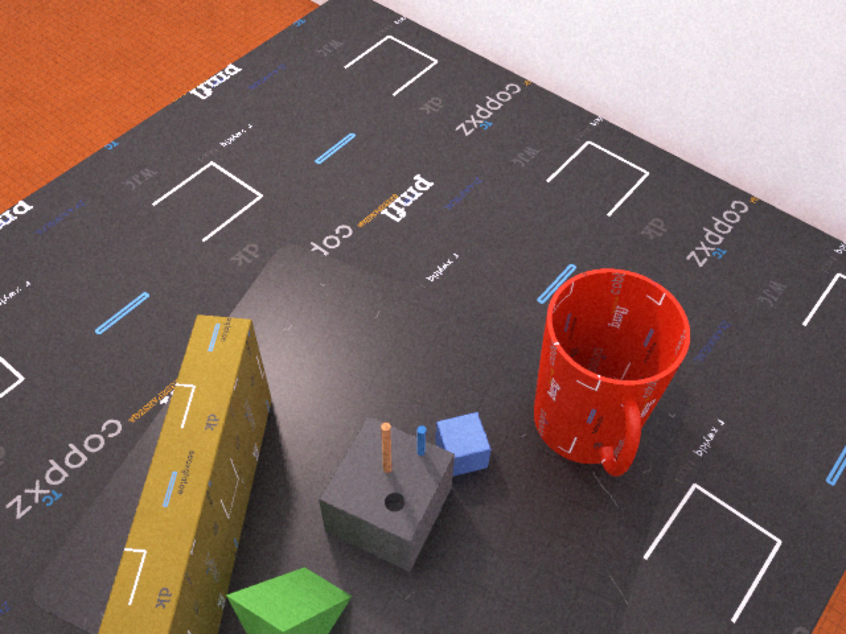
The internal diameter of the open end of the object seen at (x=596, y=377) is 0.092 m.
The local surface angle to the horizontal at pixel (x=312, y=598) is 59 degrees.
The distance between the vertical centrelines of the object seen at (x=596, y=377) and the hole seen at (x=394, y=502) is 0.183 m.
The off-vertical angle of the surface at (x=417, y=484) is 90 degrees.
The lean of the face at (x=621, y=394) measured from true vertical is 2 degrees.
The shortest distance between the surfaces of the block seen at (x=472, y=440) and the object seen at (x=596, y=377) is 0.047 m.
